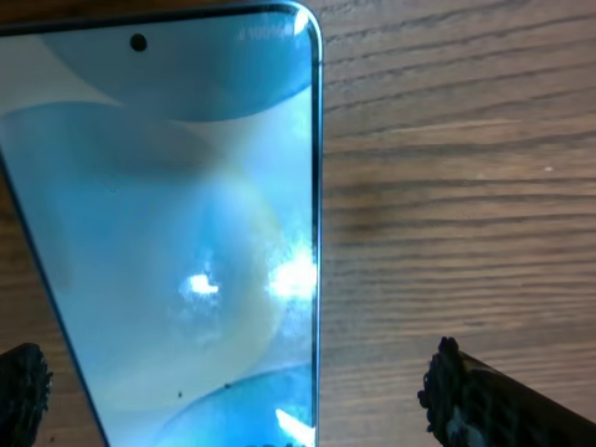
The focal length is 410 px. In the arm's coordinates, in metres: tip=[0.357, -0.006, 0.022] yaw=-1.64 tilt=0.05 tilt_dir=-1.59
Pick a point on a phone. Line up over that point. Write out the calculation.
Phone: pixel (150, 111)
Where the gripper would land: (237, 309)
Error right in the image ≈ -0.019 m
Error up in the image ≈ 0.056 m
Image right, in the arm's axes = (cos(yaw), sin(yaw)) = (cos(-1.64), sin(-1.64)) = (-0.069, -0.998)
Image up, in the arm's axes = (-sin(yaw), cos(yaw)) = (0.998, -0.069)
Move = error right × image right + error up × image up = -0.019 × (-0.069, -0.998) + 0.056 × (0.998, -0.069) = (0.057, 0.015) m
Goal = tip + move = (0.357, -0.006) + (0.057, 0.015) = (0.414, 0.009) m
Distance to move = √(0.057² + 0.015²) = 0.059 m
Already lined up (within 0.02 m)? 0.059 ≥ 0.02, so no
